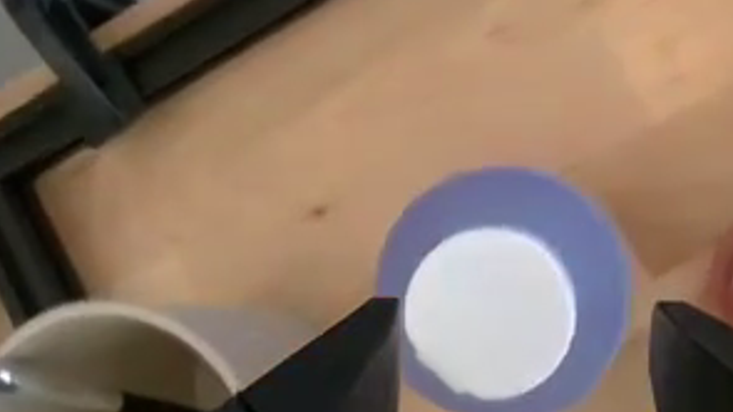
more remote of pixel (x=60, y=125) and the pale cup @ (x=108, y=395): Pixel (x=60, y=125)
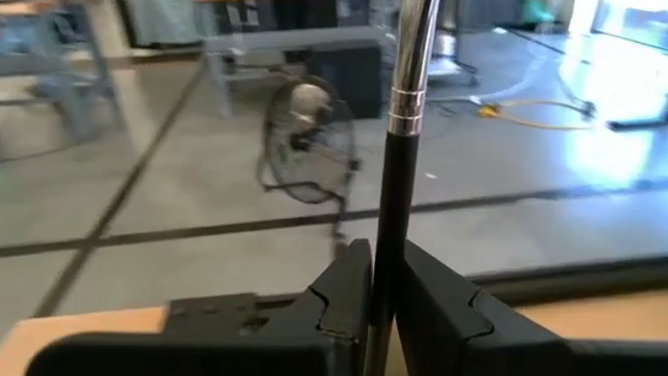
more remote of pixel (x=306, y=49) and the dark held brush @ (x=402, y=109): Pixel (x=306, y=49)
